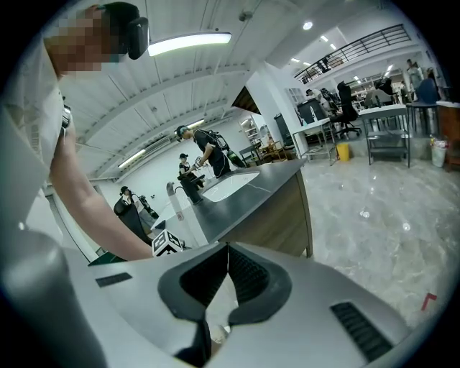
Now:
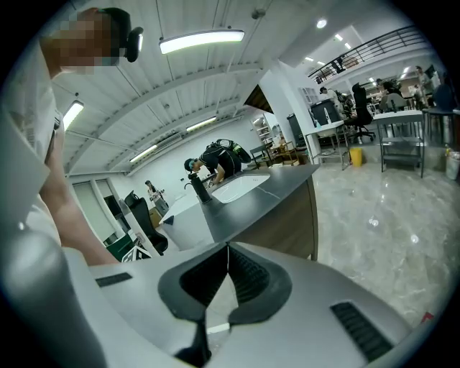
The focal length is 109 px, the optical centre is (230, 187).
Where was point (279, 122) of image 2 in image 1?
[266, 122]
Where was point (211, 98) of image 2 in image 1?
[199, 100]
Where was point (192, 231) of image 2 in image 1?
[185, 235]
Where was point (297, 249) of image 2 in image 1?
[291, 244]
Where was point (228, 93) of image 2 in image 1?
[215, 95]
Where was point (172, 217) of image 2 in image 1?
[164, 222]
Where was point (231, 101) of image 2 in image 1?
[218, 103]
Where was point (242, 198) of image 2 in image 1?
[233, 196]
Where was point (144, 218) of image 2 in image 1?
[135, 225]
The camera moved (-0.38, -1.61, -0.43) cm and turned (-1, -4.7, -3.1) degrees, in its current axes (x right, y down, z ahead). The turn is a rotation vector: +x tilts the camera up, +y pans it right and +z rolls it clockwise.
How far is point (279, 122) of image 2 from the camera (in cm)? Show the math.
Match in image 1: (266, 122)
Lens distortion: too large to triangulate
Depth by eye ≈ 269.0 cm
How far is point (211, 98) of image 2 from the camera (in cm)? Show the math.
Match in image 1: (199, 100)
Lens distortion: too large to triangulate
Depth by eye ≈ 269.0 cm
